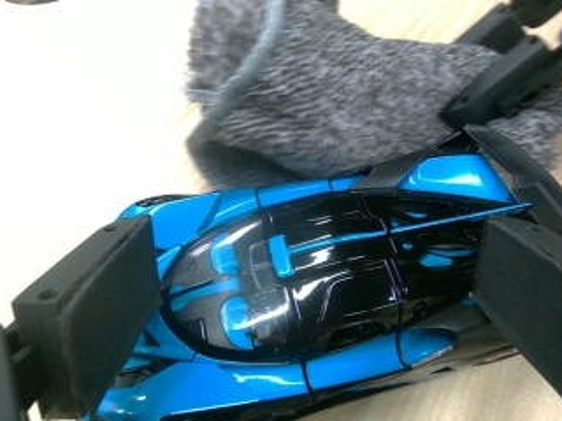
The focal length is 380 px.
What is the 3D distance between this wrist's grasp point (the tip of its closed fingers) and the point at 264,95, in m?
0.045

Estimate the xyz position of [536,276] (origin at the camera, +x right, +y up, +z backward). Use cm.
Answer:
(4.9, -1.3, -7.3)

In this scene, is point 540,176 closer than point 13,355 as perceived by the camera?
No

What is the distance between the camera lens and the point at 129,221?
0.264 feet

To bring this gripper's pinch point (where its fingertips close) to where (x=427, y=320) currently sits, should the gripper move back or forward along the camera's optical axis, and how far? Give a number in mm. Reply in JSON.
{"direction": "back", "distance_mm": 18}

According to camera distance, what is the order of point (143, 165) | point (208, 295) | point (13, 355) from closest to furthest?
point (13, 355)
point (208, 295)
point (143, 165)

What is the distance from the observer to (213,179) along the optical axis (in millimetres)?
149

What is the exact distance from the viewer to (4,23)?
0.206 m

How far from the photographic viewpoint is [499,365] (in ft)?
0.380

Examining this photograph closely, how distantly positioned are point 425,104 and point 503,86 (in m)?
0.028

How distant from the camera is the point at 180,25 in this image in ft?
0.704

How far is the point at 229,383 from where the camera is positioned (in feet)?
0.289

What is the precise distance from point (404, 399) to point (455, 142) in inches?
3.31

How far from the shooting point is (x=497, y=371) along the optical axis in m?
0.115

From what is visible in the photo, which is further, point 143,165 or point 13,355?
point 143,165

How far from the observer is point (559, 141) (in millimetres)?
177

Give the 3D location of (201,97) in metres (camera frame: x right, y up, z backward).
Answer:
(-0.025, 0.035, -0.119)

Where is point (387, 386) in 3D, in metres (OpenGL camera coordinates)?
(0.029, -0.047, -0.102)

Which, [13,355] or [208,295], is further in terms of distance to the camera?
[208,295]

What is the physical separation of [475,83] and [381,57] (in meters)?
0.039

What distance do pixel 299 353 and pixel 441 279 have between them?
4.0 centimetres

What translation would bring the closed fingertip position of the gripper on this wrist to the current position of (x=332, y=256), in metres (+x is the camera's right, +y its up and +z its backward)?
(0.004, -0.004, 0.016)

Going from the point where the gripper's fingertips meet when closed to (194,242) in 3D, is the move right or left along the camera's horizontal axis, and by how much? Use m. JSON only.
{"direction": "left", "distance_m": 0.034}

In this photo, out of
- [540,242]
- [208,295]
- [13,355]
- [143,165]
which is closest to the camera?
[13,355]

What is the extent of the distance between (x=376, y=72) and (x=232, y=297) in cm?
8.3

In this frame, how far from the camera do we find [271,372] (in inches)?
3.54

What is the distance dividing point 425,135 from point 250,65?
69 millimetres
